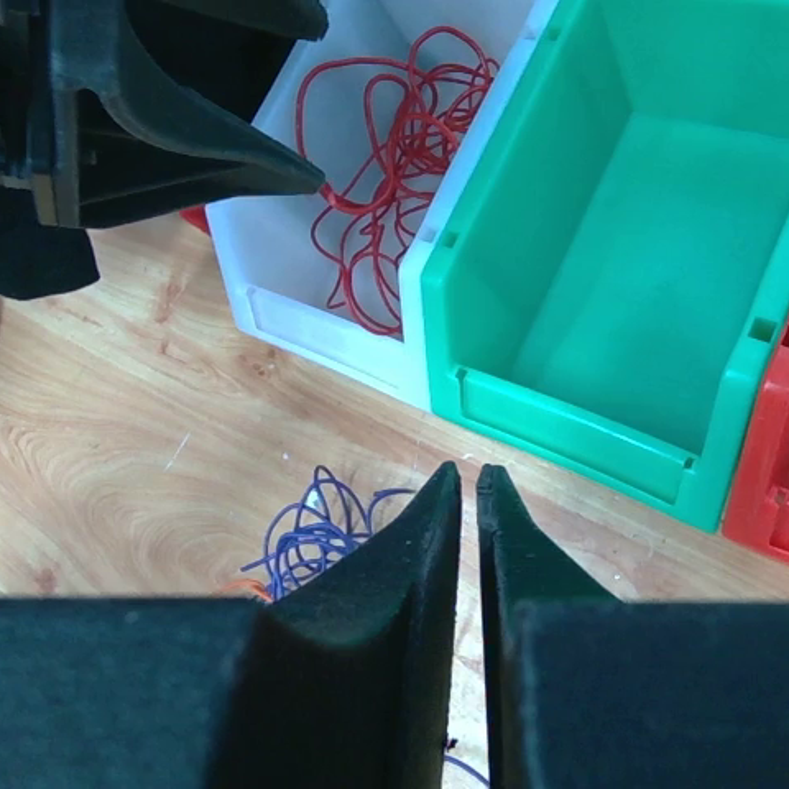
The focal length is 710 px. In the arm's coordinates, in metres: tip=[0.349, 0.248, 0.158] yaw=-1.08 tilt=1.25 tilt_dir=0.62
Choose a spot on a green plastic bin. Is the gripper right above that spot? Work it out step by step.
Green plastic bin: pixel (627, 242)
Going straight down, the gripper lands at: (615, 563)
Offset right in the image ~ 0.014 m
Offset up in the image ~ 0.138 m
Image right, in the arm's axes = (cos(yaw), sin(yaw)) = (cos(-1.08), sin(-1.08)) = (0.471, -0.882)
Image up, in the arm's axes = (-sin(yaw), cos(yaw)) = (0.882, 0.471)
Move = offset right * image right + offset up * image up = 0.014 * (0.471, -0.882) + 0.138 * (0.882, 0.471) = (0.128, 0.053) m
Goal = tip + move = (0.349, 0.248) + (0.128, 0.053) = (0.477, 0.301) m
Length of the move = sqrt(0.128**2 + 0.053**2) = 0.139 m
Lined up (within 0.02 m)? 0.139 >= 0.02, so no
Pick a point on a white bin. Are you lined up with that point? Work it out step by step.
White bin: pixel (278, 275)
Going straight down, the gripper lands at: (615, 563)
Offset right in the image ~ -0.148 m
Offset up in the image ~ 0.136 m
Image right, in the arm's axes = (cos(yaw), sin(yaw)) = (cos(-1.08), sin(-1.08)) = (0.471, -0.882)
Image up, in the arm's axes = (-sin(yaw), cos(yaw)) = (0.882, 0.471)
Move = offset right * image right + offset up * image up = -0.148 * (0.471, -0.882) + 0.136 * (0.882, 0.471) = (0.050, 0.195) m
Goal = tip + move = (0.349, 0.248) + (0.050, 0.195) = (0.399, 0.443) m
Length of the move = sqrt(0.050**2 + 0.195**2) = 0.201 m
Lined up (within 0.02 m)? 0.201 >= 0.02, so no
